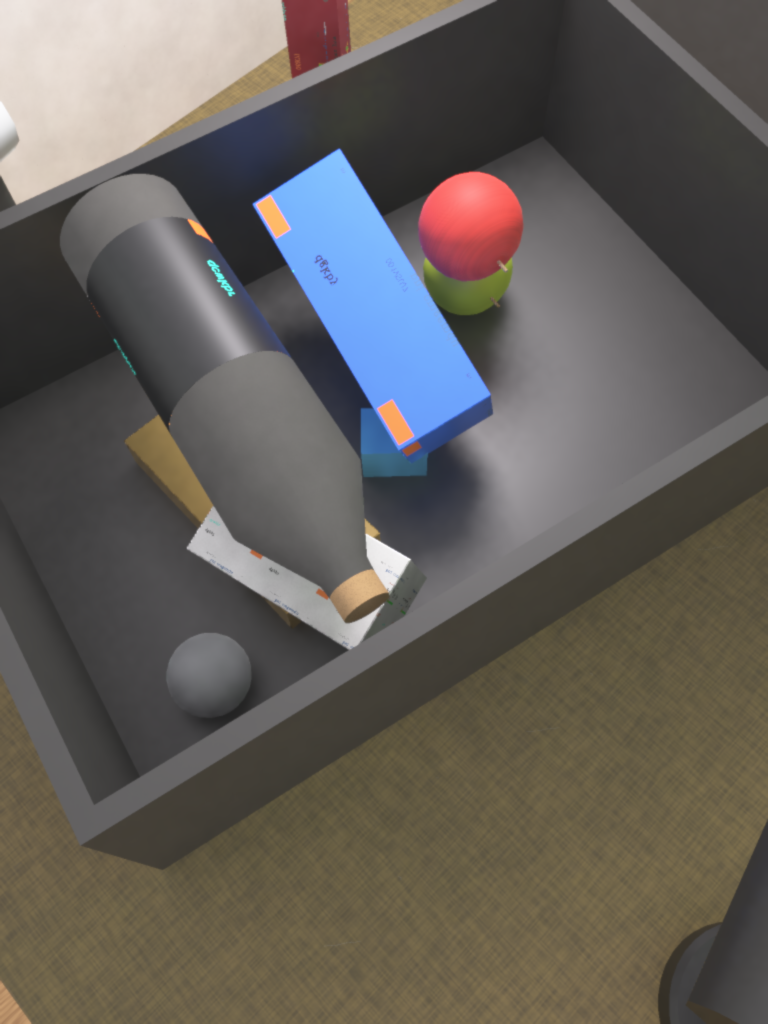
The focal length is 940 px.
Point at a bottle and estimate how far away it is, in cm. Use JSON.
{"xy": [224, 386], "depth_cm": 53.2}
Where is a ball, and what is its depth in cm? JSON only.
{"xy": [209, 675], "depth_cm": 60.8}
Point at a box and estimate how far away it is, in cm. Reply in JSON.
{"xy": [375, 307], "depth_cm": 64.4}
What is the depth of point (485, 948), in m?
0.590
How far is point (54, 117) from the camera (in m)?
1.011
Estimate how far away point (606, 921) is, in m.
0.594
